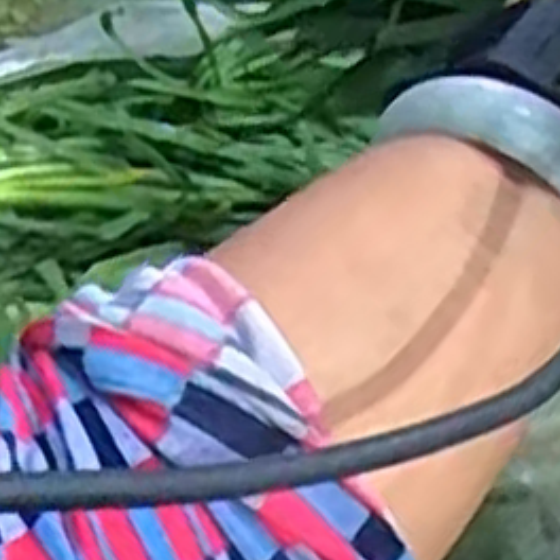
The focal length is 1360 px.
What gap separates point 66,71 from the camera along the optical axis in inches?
29.26

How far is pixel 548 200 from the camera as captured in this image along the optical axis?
299 mm

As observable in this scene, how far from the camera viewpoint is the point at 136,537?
0.227 m

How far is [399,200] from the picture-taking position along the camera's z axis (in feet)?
0.948

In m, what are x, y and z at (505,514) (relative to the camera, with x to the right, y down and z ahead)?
(0.096, 0.100, 0.580)

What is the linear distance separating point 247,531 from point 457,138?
110 mm

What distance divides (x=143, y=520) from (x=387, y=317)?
69mm

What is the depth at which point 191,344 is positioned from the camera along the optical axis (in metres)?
0.248

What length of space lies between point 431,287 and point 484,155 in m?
0.042

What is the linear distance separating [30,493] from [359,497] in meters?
0.098

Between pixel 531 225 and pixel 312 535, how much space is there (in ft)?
0.303

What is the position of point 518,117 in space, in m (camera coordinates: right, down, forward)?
(0.052, -0.036, 0.297)

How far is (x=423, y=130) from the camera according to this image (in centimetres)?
30.6

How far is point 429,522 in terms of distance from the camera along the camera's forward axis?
27.0cm

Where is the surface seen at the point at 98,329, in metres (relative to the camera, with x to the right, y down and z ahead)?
(-0.034, 0.009, 0.253)

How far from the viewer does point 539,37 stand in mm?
330

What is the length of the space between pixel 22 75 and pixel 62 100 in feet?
0.114

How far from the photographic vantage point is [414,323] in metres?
0.270
